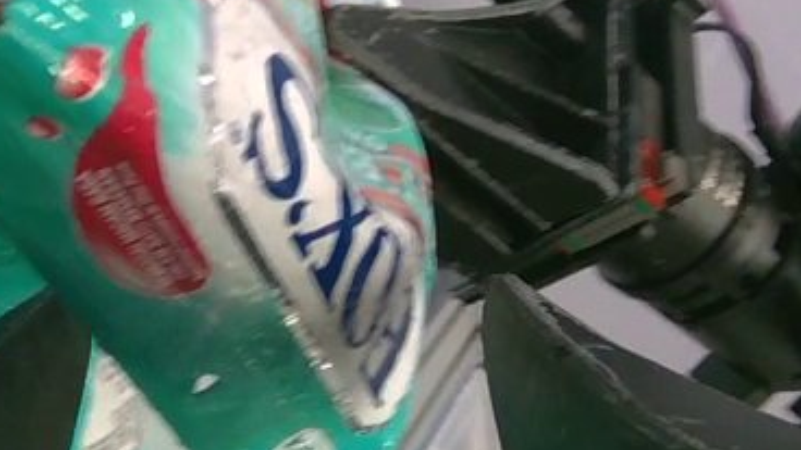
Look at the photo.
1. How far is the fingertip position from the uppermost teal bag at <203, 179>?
Roughly 47 mm.
